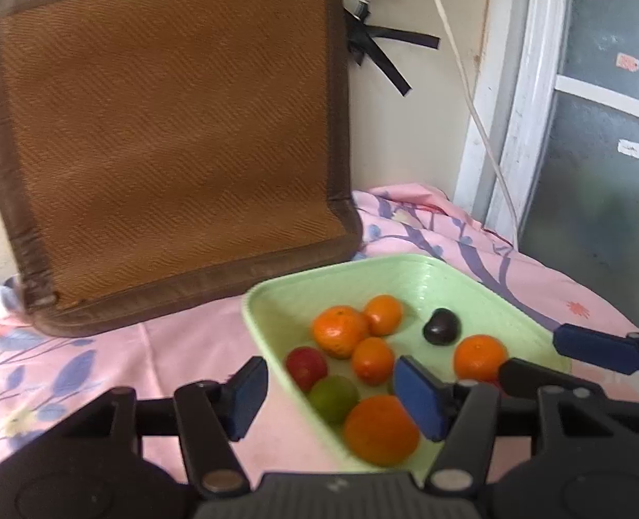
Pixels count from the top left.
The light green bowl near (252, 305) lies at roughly 244 mm from the camera.
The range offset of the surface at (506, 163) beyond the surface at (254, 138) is 168 mm.
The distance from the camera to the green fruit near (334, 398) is 203 mm.
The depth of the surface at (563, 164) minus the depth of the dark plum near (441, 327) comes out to 193 mm.
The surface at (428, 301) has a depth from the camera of 309 mm.
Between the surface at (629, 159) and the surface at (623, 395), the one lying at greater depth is the surface at (629, 159).
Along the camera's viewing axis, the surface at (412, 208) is 512 mm out.
